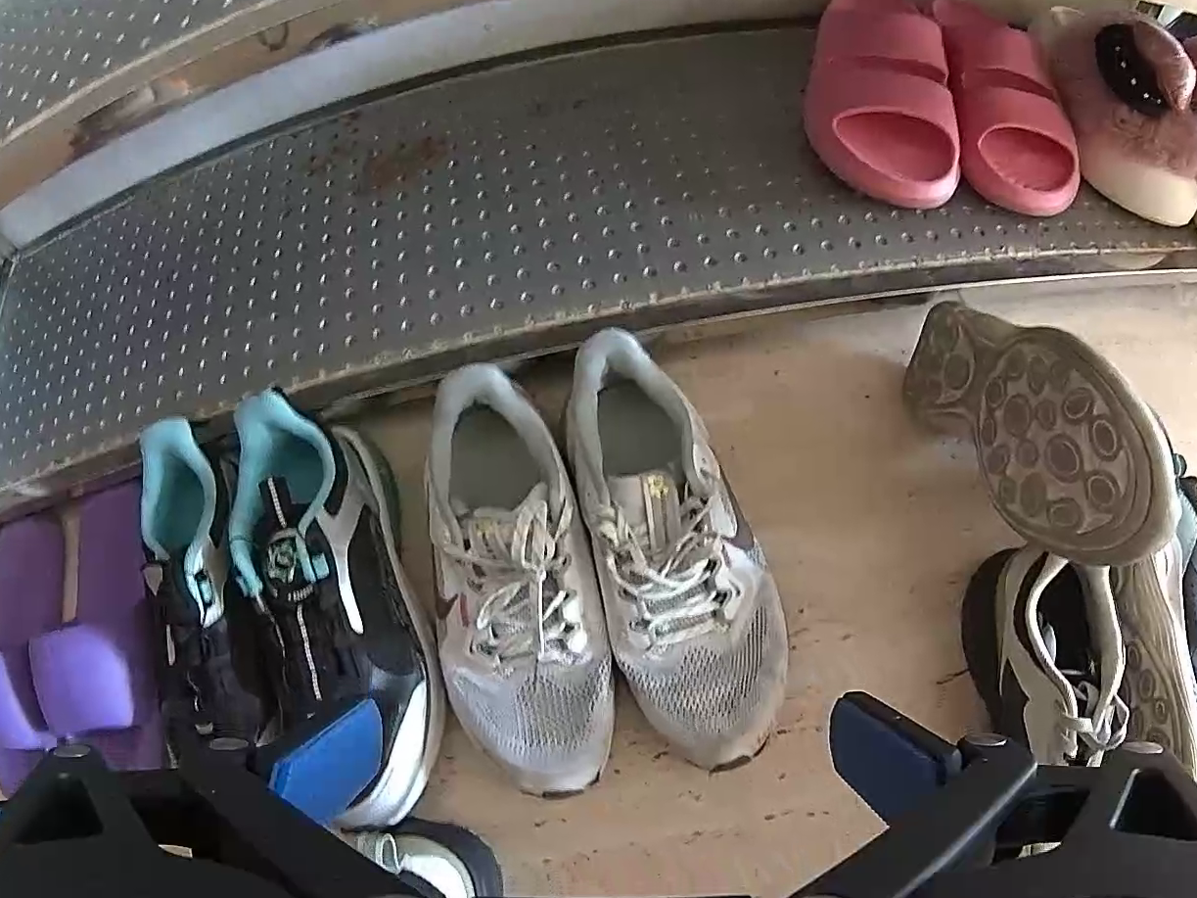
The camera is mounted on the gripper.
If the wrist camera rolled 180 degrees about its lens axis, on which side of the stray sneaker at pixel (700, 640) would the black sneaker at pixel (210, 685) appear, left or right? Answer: right
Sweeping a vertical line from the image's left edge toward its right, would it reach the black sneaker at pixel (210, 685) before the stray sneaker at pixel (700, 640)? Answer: yes
